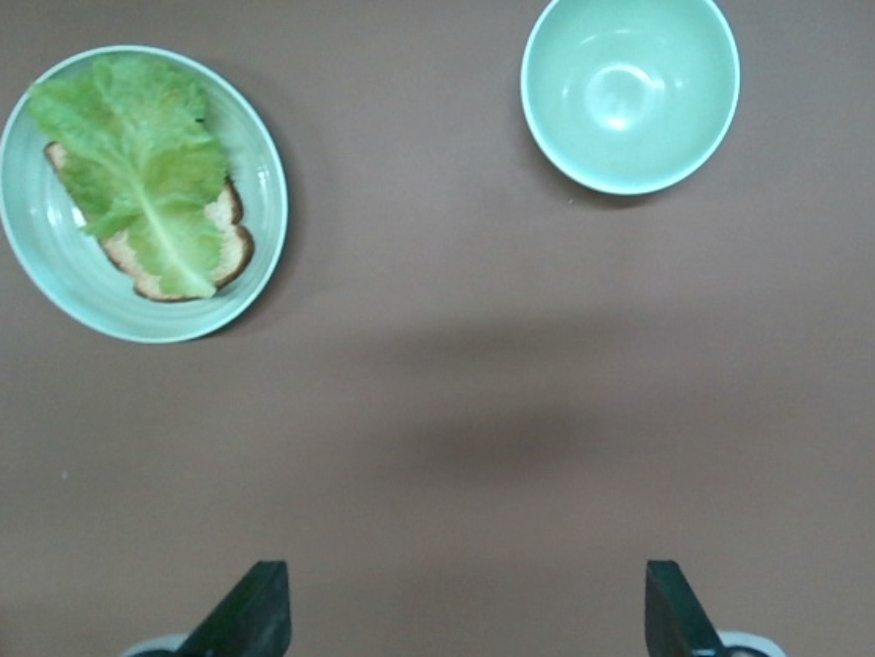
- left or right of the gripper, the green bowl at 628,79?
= right
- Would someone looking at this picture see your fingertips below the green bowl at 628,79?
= yes
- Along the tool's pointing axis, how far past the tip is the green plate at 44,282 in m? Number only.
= 0.270
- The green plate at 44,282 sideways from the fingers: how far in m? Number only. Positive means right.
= -0.316
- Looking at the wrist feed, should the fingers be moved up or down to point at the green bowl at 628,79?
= up
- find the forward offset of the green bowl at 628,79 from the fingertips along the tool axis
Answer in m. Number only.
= 0.268
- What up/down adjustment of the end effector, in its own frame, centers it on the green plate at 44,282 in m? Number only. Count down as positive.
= -0.082
